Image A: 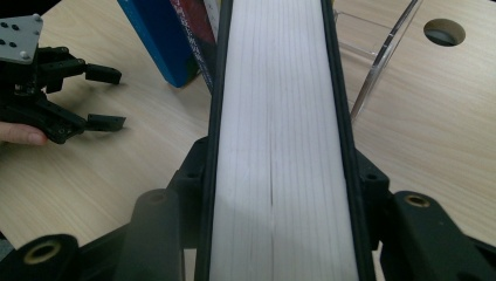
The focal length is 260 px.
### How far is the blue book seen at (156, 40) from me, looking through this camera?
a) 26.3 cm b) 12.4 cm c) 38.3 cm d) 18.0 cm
a)

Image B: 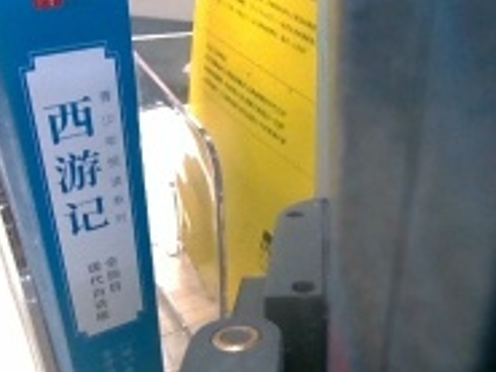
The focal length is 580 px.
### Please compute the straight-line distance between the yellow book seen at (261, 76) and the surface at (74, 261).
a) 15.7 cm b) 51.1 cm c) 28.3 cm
a)

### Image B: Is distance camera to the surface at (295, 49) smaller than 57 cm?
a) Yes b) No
a)

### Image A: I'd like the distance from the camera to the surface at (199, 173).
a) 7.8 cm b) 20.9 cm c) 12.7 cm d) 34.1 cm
a)

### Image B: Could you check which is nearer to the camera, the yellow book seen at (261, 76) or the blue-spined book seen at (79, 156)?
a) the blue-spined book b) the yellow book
a)

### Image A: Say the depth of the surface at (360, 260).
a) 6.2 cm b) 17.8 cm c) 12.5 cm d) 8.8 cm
a)

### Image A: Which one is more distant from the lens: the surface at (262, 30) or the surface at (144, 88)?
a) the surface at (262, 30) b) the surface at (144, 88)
b)

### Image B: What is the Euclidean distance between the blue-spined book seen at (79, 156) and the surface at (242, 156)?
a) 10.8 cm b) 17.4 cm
b)

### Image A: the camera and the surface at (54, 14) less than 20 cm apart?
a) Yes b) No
b)

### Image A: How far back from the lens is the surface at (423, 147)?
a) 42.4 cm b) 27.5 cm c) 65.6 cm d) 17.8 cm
b)

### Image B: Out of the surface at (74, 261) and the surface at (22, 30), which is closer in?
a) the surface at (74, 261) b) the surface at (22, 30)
b)

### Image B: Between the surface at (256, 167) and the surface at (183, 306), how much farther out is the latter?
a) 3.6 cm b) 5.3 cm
b)

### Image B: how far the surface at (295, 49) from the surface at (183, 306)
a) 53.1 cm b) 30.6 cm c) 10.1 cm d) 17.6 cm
d)

